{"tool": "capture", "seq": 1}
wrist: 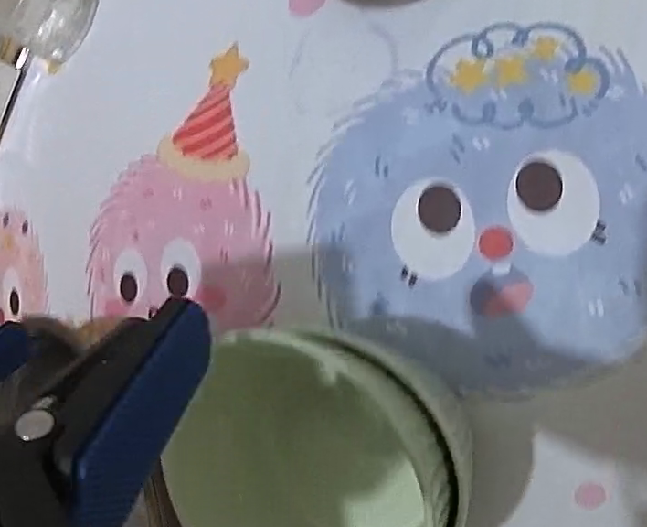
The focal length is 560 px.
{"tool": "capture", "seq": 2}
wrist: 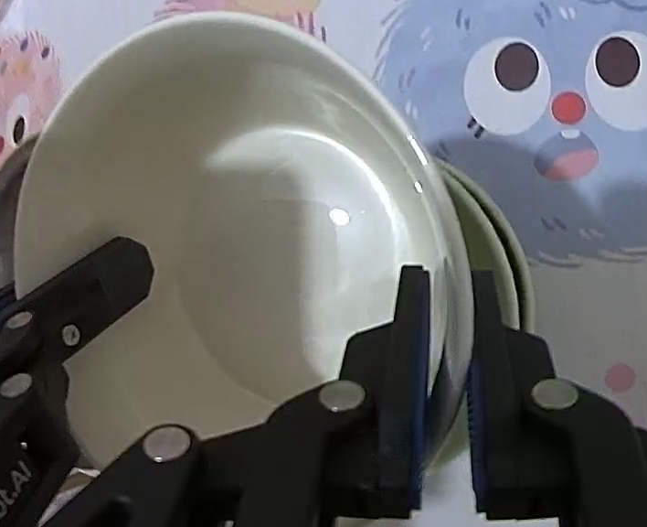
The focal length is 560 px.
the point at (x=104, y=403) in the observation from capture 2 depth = 14.7 cm
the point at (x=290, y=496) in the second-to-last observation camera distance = 25.0 cm
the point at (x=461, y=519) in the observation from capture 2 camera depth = 24.9 cm
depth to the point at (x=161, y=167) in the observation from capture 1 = 33.9 cm
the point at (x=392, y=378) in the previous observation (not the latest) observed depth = 19.2 cm
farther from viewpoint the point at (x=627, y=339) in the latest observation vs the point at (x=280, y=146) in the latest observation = the point at (x=627, y=339) in the latest observation
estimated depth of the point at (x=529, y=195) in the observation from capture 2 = 22.9 cm
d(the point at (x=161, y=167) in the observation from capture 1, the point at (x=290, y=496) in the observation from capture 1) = 20.5 cm
